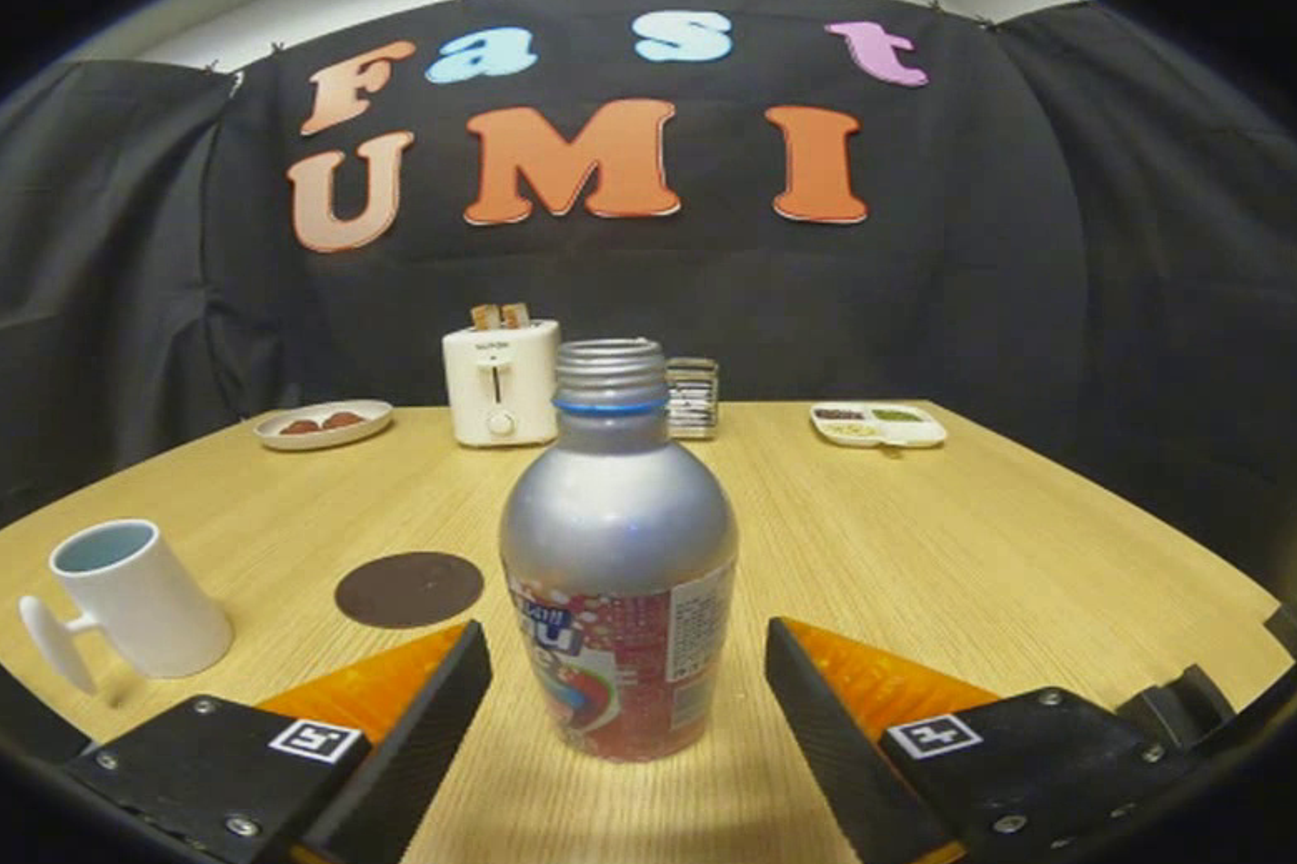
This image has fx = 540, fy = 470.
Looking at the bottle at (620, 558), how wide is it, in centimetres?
Around 6.9 cm, I'd say.
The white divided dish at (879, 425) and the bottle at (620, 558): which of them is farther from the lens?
The white divided dish is further away.
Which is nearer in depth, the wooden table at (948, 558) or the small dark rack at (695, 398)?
The wooden table is closer.
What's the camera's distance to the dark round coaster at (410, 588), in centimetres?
Close to 34.2 cm.
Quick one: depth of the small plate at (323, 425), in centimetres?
Its depth is about 75.0 cm.
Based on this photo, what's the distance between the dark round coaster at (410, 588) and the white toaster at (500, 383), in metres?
Just about 0.361 m.
